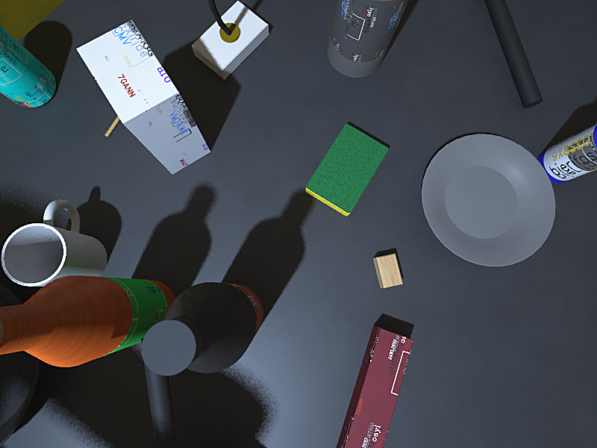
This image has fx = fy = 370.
In this image, the depth of the box near (144,96) is roughly 373 mm.
The range from the camera to the plate near (488,200) is 542 mm.
Comparing the block near (387,271) and the spot at (99,43), the smaller distance from the camera belongs to the spot at (99,43).
Relative to the camera, the mug near (45,251) sits at a depth of 481 mm.
Looking through the camera, the spot at (533,202) is about 536 mm away.
Comparing how far the spot at (424,326) and the spot at (371,12) are from the camera, the farther is the spot at (424,326).
